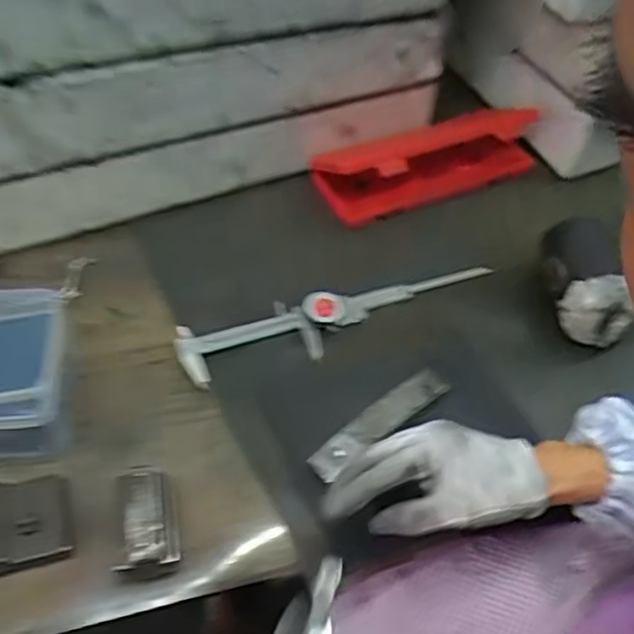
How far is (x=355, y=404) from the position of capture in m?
0.61

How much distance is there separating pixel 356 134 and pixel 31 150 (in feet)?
1.20

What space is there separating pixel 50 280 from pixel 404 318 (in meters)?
0.36

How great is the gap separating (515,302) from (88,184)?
455 mm

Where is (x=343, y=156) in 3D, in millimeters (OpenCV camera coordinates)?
(30, -182, 747)

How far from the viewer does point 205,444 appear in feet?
1.85

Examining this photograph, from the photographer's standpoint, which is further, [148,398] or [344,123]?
[344,123]

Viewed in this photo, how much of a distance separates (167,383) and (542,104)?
0.53m

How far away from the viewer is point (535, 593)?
1.757 ft

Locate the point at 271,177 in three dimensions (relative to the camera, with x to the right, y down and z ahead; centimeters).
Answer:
(-5.4, -16.6, 78.1)

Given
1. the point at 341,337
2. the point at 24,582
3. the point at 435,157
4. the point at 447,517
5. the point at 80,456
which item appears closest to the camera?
the point at 447,517

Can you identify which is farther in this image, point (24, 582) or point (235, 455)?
point (235, 455)

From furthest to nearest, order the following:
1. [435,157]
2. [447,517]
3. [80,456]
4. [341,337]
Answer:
[435,157] → [341,337] → [80,456] → [447,517]

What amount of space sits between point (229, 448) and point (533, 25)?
1.946 ft

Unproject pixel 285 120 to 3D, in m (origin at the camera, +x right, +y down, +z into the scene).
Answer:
(-0.035, -0.215, 0.717)

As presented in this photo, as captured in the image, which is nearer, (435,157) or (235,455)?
(235,455)

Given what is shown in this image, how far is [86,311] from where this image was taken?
2.088ft

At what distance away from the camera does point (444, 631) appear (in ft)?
1.79

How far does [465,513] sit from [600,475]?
0.330 feet

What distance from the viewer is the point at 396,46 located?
70.2cm

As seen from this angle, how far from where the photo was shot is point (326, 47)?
66.6 centimetres

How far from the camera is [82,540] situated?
497mm

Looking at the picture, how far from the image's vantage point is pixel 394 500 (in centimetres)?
44.3
